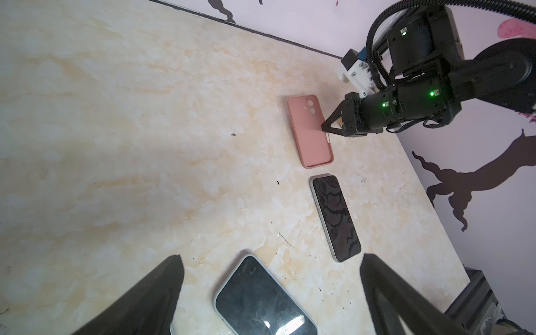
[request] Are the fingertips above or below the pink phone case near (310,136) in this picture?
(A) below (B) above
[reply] A
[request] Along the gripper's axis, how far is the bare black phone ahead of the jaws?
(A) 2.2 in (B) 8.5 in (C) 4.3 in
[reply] B
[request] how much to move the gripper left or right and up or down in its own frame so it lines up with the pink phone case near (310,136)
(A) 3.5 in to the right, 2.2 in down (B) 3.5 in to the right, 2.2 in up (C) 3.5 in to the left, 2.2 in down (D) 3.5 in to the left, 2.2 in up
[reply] A
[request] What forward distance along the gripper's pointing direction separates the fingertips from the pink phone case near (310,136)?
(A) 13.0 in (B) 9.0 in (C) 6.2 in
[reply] A
